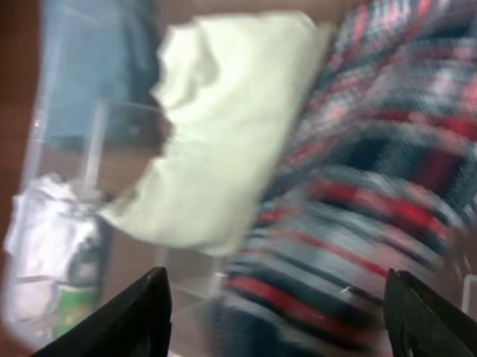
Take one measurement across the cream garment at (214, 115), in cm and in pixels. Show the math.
Physical size ≈ 17.9 cm
Edge pixels: (157, 243), (259, 15)
Apparent size = √((259 − 157)² + (243 − 15)²) = 250 px
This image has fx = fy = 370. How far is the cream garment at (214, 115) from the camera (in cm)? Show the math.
Depth = focal length × physical size ÷ apparent size = 370 × 17.9 ÷ 250 = 26.5 cm
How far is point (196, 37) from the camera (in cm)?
28.6
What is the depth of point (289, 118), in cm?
24.2
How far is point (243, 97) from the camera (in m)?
0.255
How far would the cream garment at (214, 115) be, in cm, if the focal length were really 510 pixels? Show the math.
Depth = focal length × physical size ÷ apparent size = 510 × 17.9 ÷ 250 = 36.5 cm
